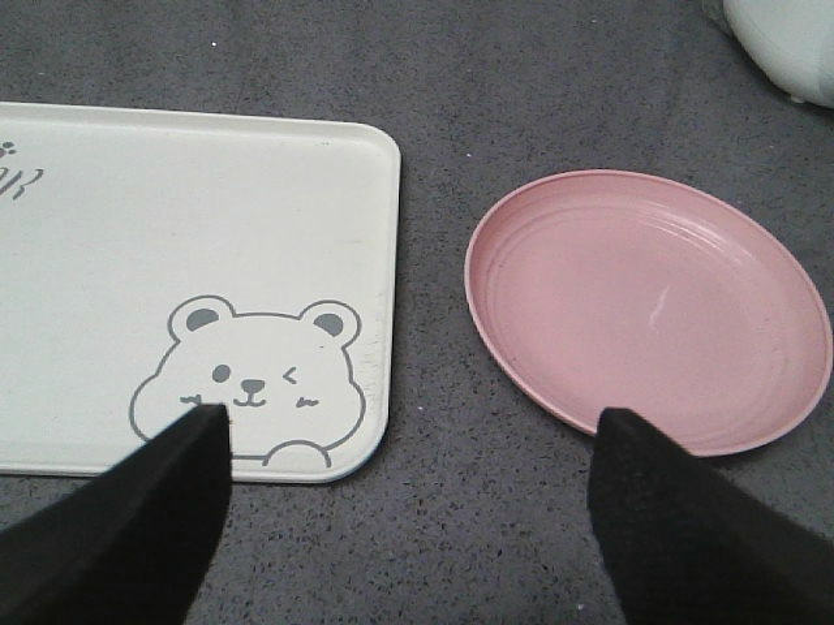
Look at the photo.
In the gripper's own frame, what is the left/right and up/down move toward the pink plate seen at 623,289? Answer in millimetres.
It's 125 millimetres to the right and 66 millimetres down.
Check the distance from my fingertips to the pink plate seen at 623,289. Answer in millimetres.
I'd put it at 292 millimetres.
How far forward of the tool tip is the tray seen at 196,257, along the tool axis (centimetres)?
Something like 26.7 centimetres.
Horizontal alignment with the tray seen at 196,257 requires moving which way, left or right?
Left for the tray seen at 196,257.
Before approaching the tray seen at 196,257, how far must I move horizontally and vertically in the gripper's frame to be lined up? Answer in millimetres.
Aligning the claw with the tray seen at 196,257 in gripper coordinates takes 129 millimetres to the left and 48 millimetres down.
